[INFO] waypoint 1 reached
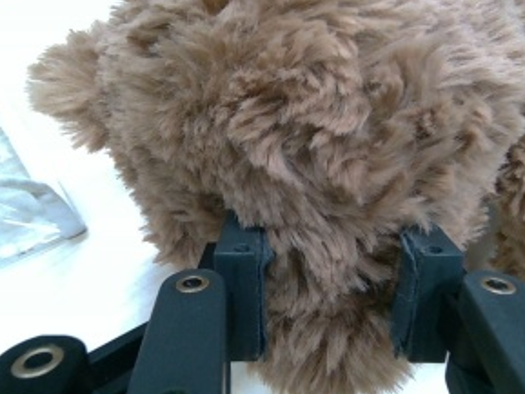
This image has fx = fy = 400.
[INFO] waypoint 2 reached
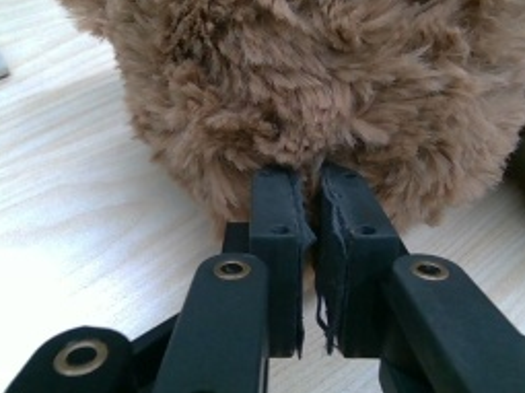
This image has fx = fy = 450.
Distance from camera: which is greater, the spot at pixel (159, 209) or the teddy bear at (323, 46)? spot at pixel (159, 209)
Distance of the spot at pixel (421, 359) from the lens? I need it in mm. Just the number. 61
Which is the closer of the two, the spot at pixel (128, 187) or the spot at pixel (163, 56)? spot at pixel (163, 56)
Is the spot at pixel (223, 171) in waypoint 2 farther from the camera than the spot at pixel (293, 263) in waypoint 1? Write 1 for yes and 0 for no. 1
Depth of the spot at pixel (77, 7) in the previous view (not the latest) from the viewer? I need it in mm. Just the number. 328
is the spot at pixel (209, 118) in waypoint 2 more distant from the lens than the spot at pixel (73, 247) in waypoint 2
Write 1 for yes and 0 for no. 0
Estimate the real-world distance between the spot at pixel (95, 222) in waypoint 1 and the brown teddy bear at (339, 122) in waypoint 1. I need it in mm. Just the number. 176
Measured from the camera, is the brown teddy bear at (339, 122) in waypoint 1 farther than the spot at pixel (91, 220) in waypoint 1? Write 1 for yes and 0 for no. 0
